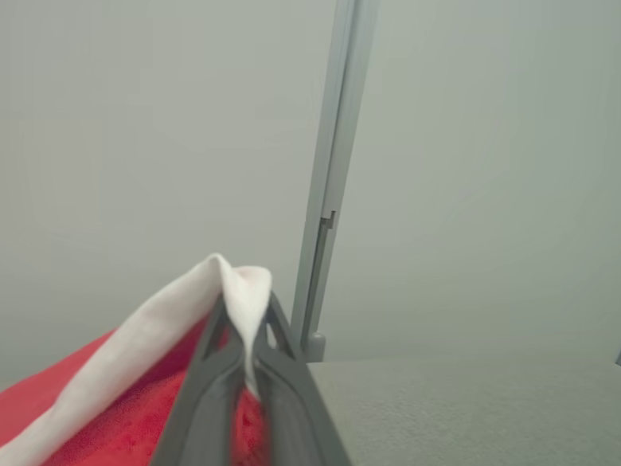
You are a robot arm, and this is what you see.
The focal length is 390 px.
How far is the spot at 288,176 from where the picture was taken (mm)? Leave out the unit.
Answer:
684
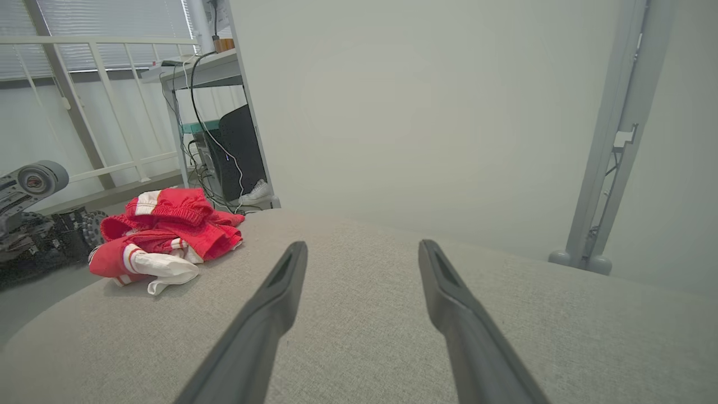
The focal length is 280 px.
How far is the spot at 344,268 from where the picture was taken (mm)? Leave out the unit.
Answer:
360
